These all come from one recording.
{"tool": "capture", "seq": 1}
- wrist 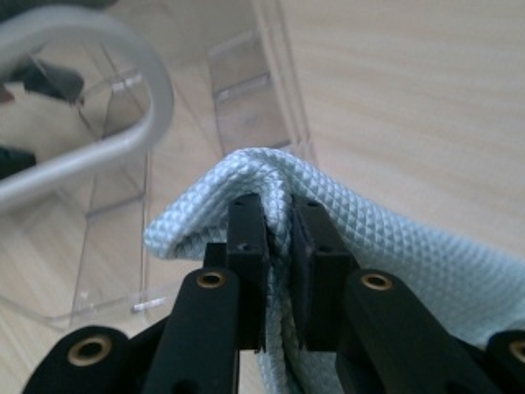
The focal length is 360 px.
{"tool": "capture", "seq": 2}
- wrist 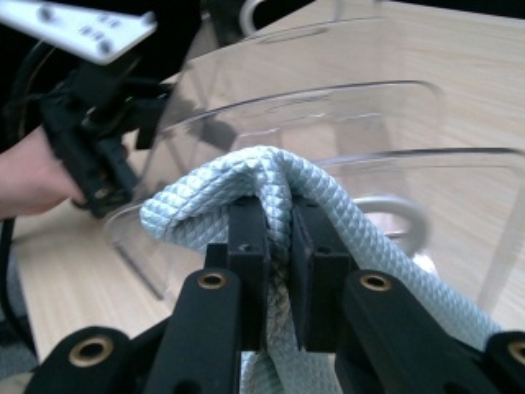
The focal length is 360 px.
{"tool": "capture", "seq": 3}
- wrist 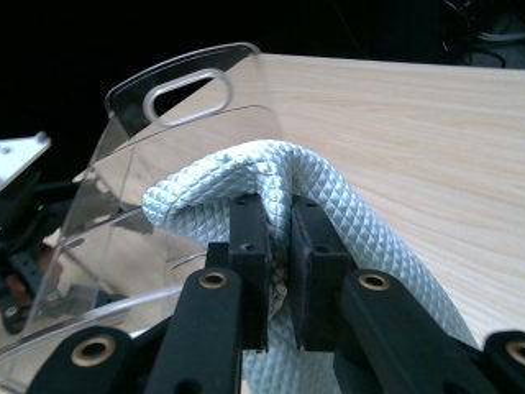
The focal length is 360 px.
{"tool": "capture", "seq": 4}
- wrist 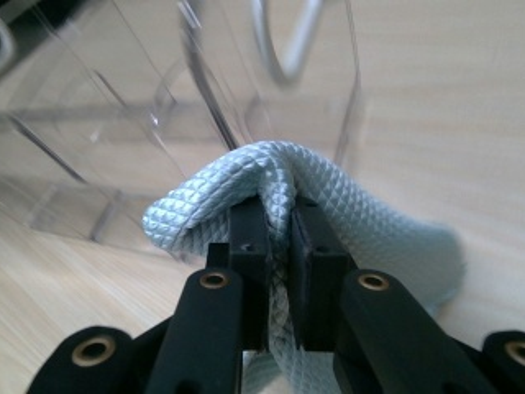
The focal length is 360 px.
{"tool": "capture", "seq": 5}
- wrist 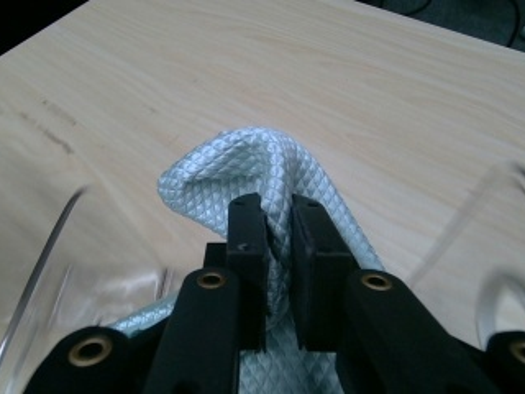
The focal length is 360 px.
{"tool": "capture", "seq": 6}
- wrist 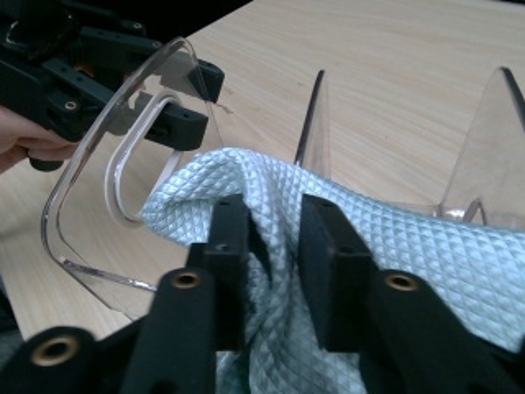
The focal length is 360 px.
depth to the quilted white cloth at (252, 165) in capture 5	12.0 cm
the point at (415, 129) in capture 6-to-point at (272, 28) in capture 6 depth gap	16.8 cm
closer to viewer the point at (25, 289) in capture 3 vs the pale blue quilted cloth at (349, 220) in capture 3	The pale blue quilted cloth at (349, 220) in capture 3
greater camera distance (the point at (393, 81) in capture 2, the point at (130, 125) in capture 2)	The point at (393, 81) in capture 2
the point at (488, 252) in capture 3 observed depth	26.2 cm
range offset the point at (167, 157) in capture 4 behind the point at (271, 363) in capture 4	19.0 cm
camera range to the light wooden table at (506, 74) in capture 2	37.2 cm
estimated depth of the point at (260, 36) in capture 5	39.2 cm
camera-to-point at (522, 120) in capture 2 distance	32.2 cm
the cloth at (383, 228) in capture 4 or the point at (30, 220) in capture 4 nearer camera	The cloth at (383, 228) in capture 4
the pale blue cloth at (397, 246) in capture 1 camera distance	10.3 cm
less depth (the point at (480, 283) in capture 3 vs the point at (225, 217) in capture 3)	The point at (225, 217) in capture 3
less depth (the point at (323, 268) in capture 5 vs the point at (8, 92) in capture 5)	The point at (323, 268) in capture 5
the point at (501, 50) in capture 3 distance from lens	154.7 cm
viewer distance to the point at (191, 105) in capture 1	27.9 cm
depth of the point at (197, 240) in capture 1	10.5 cm
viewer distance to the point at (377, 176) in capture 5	28.7 cm
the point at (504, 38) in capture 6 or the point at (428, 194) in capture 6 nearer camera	The point at (428, 194) in capture 6
